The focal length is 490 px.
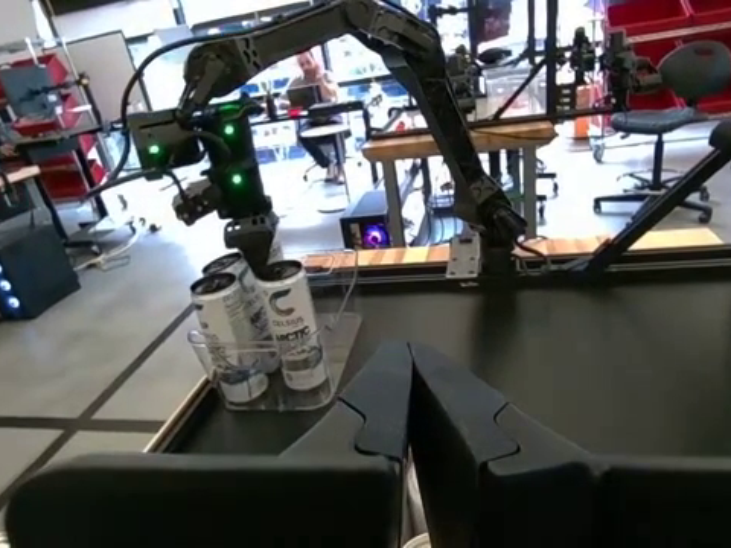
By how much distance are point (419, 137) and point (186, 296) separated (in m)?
1.735

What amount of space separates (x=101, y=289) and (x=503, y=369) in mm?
3345

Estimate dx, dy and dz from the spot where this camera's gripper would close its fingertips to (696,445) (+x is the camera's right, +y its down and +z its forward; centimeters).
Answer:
(29.9, 14.0, 34.6)

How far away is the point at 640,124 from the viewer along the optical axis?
9.032 feet

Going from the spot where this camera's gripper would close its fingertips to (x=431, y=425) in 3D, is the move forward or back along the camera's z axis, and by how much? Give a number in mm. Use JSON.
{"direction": "back", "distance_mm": 30}

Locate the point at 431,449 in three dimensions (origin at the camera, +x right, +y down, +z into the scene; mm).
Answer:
(11, 29, 81)

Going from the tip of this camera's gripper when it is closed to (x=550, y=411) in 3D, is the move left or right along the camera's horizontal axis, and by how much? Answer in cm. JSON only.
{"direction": "right", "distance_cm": 18.8}

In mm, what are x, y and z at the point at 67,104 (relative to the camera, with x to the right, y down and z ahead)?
(-2226, -1270, 3645)

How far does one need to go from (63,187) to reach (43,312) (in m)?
1.367

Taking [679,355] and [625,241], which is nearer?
[679,355]

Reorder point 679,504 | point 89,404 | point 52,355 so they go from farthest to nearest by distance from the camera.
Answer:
point 52,355 → point 89,404 → point 679,504

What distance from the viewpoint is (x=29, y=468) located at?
1.778m

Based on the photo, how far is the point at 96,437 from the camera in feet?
6.129

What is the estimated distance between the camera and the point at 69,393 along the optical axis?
2.200 metres

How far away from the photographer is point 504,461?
0.188ft

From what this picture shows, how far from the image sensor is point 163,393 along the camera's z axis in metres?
2.069

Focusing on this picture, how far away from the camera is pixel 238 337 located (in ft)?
1.923

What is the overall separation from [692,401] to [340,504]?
59.3 centimetres

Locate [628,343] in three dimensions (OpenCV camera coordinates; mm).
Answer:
(326, 86, 610)

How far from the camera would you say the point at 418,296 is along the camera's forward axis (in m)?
0.812

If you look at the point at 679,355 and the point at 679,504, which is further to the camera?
the point at 679,355

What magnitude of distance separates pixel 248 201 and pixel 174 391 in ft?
5.647

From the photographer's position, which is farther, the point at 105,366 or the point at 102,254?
the point at 102,254

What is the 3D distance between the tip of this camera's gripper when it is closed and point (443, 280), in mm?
743

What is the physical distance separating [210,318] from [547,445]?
549 millimetres

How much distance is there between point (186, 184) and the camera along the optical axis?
2.043 feet

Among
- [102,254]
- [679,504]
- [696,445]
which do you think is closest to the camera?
[679,504]
